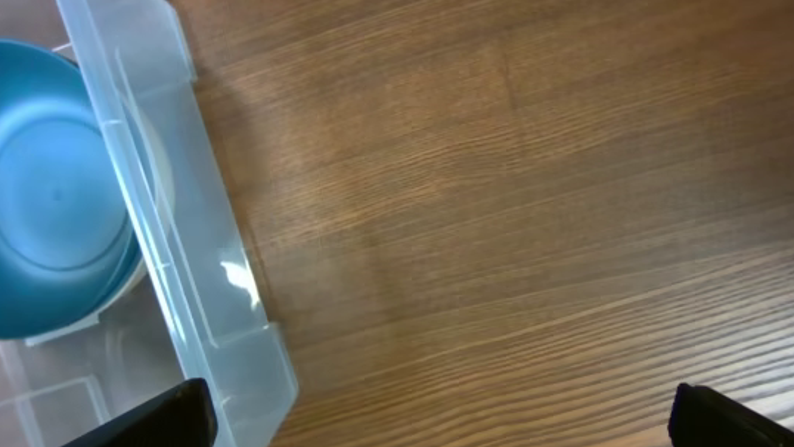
1. In gripper-forward terms, how far away is the blue bowl located at (61,235) from the tips?
Options: 0.261 m | 0.145 m
0.261 m
2. To center the gripper on the blue bowl located at (61,235), go left or right?
Options: right | left
left
3. In gripper-forward terms, how far away is the container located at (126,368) from the tips?
Options: 0.427 m | 0.241 m
0.241 m
